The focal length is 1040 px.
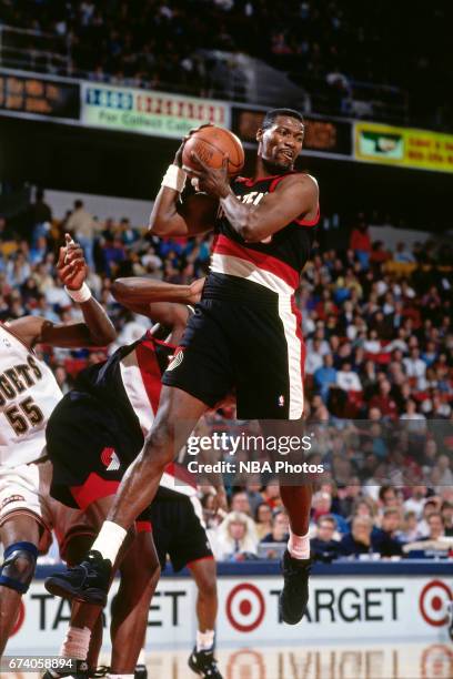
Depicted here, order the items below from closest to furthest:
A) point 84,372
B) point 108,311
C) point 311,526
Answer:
point 84,372 → point 311,526 → point 108,311

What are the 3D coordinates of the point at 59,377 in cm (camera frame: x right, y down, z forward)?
(-185, 42, 1149)

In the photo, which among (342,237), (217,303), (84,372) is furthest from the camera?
(342,237)

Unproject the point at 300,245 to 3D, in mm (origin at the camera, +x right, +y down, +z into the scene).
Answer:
(352, -447, 4945)

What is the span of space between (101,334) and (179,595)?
409 centimetres

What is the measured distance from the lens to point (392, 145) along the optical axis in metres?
19.8

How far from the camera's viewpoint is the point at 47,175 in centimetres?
1945

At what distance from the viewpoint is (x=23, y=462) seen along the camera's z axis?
17.4ft

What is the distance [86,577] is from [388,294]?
14.4 m

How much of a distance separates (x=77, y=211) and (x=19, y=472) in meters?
11.5

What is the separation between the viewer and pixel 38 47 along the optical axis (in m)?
17.5

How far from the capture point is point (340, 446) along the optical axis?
968 centimetres

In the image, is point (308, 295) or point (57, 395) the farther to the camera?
point (308, 295)

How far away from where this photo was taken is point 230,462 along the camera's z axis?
5.50 metres

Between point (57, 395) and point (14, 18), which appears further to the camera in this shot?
point (14, 18)

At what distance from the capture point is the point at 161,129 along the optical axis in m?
17.7

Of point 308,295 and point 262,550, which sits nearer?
point 262,550

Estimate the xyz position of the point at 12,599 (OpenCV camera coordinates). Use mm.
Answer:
(-983, 1198, 4773)

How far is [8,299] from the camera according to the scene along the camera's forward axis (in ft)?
43.0

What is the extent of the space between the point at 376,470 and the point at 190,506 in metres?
4.47

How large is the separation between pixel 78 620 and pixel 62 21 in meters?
15.1

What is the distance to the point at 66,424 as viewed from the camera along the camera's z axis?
5.25 meters

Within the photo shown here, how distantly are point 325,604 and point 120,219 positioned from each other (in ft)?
38.0
